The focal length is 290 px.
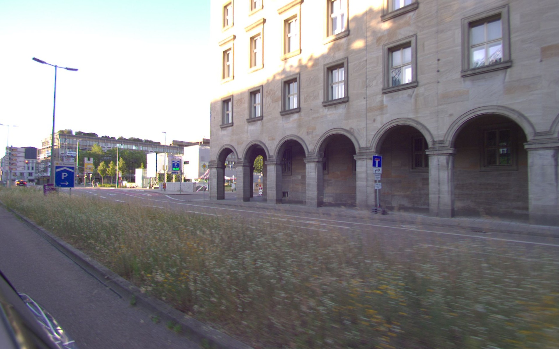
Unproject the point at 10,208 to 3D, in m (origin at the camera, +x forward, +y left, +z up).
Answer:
(13.83, 12.62, -1.61)

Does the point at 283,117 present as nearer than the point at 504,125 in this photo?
No

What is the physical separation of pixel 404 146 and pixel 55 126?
71.4ft

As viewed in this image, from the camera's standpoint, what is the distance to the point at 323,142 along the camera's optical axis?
1813cm

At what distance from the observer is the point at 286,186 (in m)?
24.7

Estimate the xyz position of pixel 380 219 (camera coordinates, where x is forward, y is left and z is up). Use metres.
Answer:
(13.72, -4.99, -2.09)

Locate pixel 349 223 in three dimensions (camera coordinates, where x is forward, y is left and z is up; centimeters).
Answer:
(1269, -326, -213)

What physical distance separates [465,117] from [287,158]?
14.2 m

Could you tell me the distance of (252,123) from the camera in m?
22.5

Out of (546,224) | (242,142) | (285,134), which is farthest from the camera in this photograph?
(242,142)

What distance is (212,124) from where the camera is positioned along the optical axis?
2648cm

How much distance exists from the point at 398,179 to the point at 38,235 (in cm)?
1765

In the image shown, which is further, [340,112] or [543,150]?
[340,112]

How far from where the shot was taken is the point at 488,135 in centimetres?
1559

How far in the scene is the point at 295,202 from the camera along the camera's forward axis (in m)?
23.5

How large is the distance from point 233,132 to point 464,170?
54.0ft

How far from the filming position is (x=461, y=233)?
1042 centimetres

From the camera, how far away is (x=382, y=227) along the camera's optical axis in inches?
455

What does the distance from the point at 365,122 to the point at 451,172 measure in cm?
502

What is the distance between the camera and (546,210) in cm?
1102

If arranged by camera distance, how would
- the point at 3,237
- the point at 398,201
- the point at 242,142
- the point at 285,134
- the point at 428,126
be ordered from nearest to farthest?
1. the point at 3,237
2. the point at 428,126
3. the point at 398,201
4. the point at 285,134
5. the point at 242,142

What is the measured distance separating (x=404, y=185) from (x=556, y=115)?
8.03m

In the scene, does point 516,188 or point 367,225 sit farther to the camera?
point 516,188
